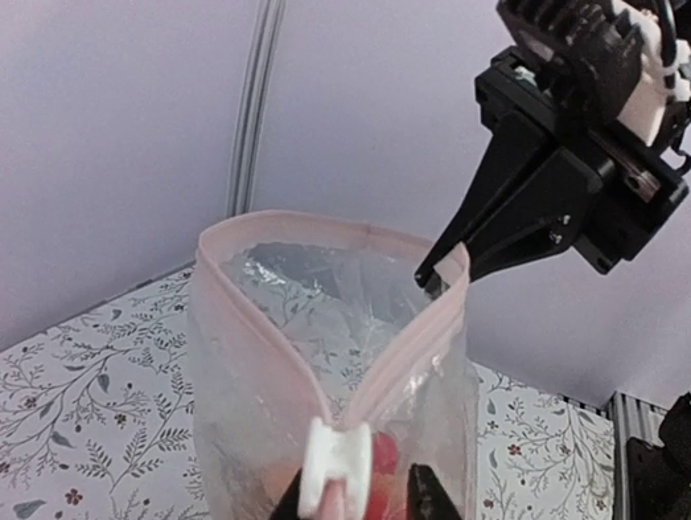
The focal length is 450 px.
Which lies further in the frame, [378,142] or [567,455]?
[378,142]

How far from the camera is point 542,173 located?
0.155m

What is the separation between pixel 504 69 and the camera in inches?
6.77

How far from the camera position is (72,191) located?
490 millimetres

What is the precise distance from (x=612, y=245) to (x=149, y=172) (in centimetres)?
59.8

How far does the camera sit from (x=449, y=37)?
57.7 centimetres

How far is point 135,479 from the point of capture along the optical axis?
0.353m

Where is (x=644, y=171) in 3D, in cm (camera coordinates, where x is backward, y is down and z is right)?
(-14.4, -3.4, 11.4)

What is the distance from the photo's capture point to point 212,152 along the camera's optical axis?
70.9 centimetres

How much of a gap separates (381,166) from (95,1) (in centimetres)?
46.6

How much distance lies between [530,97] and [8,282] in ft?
1.845

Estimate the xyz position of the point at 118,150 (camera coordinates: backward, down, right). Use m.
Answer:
(-0.535, -0.144, -0.302)

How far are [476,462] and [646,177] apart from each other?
0.409m

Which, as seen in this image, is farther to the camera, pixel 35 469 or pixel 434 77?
pixel 434 77

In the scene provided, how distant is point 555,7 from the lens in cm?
9.0

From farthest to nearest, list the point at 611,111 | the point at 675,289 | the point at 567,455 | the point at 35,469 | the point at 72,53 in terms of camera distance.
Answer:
the point at 675,289, the point at 567,455, the point at 72,53, the point at 35,469, the point at 611,111

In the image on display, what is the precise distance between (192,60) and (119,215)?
244 millimetres

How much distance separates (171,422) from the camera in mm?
427

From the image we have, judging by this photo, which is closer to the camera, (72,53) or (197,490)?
(197,490)

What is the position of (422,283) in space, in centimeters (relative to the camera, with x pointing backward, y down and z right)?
(-17.9, 1.0, 3.1)

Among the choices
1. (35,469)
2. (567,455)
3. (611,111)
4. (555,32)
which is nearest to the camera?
(555,32)

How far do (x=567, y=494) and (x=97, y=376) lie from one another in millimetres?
555

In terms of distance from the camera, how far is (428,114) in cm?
62.6
